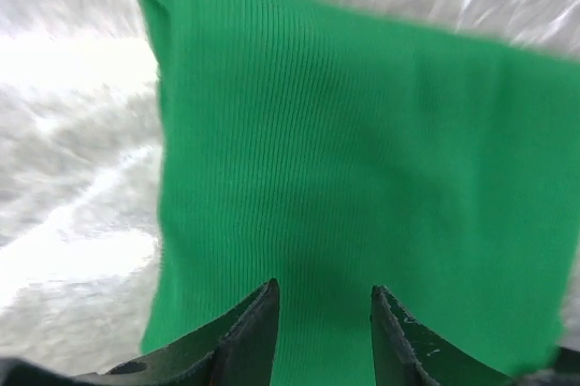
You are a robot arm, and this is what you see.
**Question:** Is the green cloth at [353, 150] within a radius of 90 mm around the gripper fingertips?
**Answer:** yes

